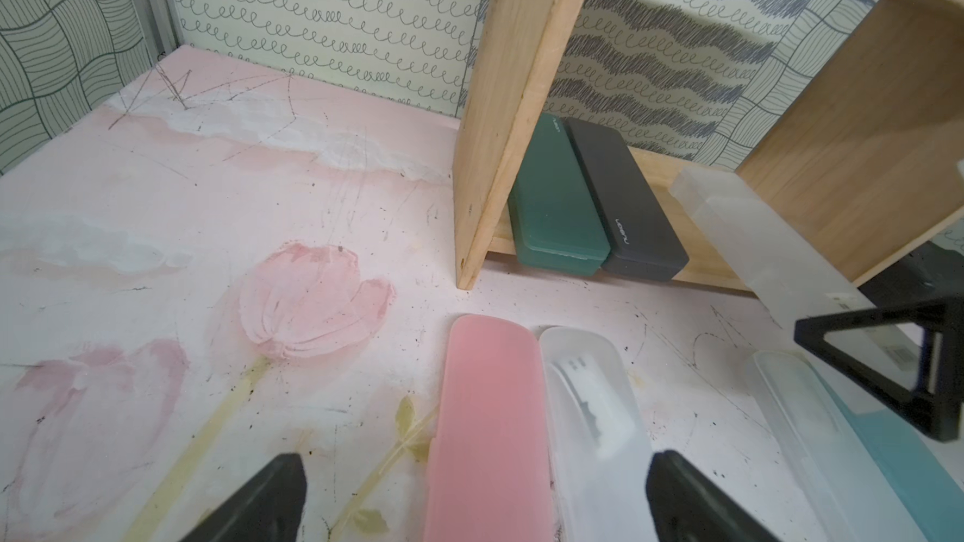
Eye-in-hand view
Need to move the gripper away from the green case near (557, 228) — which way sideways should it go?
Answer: left
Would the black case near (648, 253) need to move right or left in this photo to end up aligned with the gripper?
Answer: left
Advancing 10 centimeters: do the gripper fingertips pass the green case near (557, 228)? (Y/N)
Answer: N
